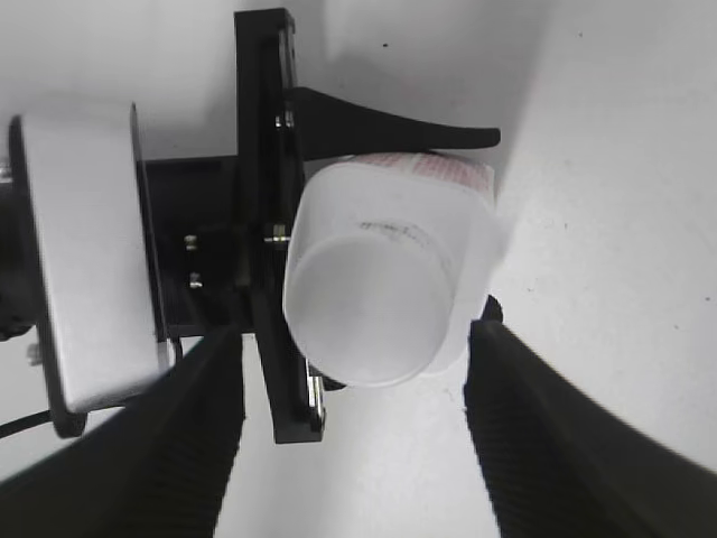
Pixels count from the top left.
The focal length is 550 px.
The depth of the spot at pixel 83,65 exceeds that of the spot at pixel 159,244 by 91mm.
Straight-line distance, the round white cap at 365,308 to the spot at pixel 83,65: 208mm.
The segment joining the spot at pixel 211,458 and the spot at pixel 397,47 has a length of 180mm.
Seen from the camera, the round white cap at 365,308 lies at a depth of 125mm.
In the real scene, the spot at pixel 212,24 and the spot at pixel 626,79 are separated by 170mm, point to point.
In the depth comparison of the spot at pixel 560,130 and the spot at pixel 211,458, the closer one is the spot at pixel 211,458.
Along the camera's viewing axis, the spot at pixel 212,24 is 237mm out.
